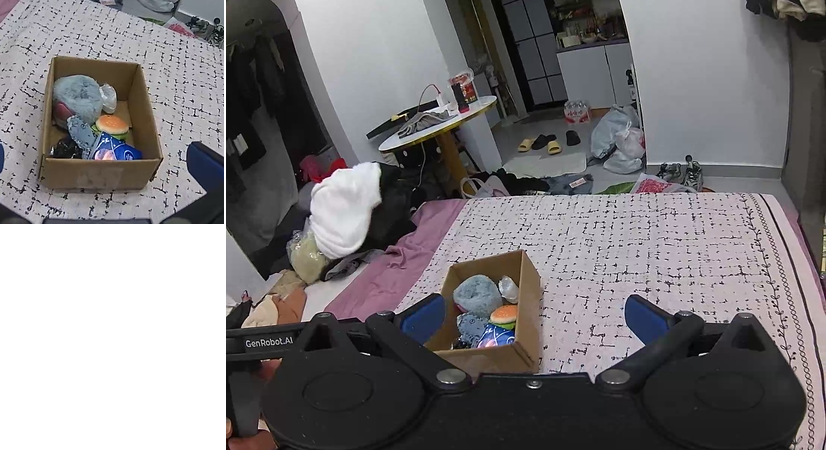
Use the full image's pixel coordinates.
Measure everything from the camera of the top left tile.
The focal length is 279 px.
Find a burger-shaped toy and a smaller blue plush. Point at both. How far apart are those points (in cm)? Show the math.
Burger-shaped toy: pixel (113, 126), depth ≈ 44.8 cm
Smaller blue plush: pixel (80, 131), depth ≈ 41.6 cm
Offset in the image plane ≈ 5.1 cm
Depth offset = 44.8 - 41.6 = 3.2 cm
Straight-line distance = sqrt(offset in the image plane^2 + depth offset^2) = sqrt(5.1^2 + 3.2^2) = 6.0 cm
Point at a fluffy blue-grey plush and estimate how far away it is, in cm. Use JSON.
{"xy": [77, 93], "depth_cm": 45.6}
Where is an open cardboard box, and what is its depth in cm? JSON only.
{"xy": [101, 172], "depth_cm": 35.3}
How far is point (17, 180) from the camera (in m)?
0.387
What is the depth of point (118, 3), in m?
1.755
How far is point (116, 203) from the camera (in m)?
0.397
